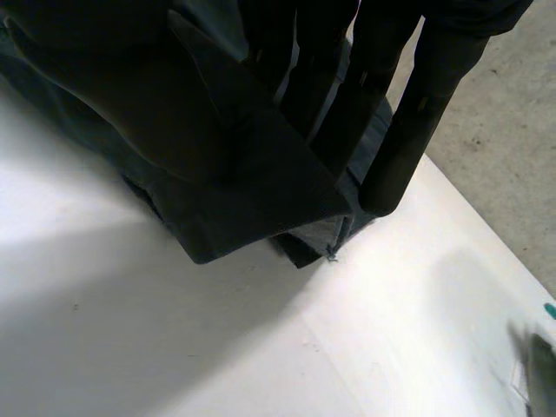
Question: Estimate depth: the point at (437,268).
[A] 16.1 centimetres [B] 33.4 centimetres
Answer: [B]

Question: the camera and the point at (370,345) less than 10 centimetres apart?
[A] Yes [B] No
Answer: [B]

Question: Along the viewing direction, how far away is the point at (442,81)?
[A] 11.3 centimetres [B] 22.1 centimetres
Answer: [A]

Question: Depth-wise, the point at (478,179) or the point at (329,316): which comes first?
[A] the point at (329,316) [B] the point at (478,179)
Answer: [A]

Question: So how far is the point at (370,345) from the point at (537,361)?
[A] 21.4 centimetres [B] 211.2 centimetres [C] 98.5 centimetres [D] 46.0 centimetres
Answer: [A]

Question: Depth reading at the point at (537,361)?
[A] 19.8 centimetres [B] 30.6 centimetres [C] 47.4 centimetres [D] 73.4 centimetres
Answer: [B]

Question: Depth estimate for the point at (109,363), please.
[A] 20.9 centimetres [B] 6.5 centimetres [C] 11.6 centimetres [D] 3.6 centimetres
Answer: [C]

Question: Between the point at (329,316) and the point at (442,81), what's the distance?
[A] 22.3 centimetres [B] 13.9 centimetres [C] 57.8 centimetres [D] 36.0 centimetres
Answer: [B]

